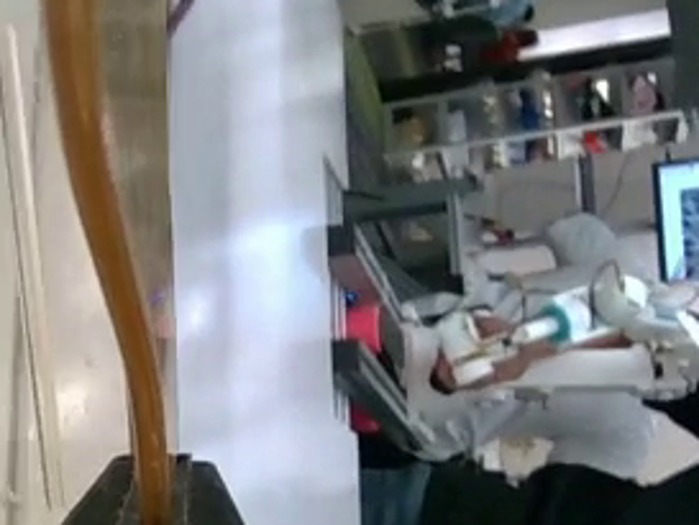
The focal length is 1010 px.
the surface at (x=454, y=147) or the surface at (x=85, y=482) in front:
the surface at (x=85, y=482)
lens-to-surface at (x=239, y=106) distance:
67.4cm
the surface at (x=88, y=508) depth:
11.5cm
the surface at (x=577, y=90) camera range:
461.2cm
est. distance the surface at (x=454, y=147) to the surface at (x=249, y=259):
394.2cm
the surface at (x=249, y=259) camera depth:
66.3cm
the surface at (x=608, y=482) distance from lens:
122.5cm
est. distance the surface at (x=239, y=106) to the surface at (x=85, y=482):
34.8cm
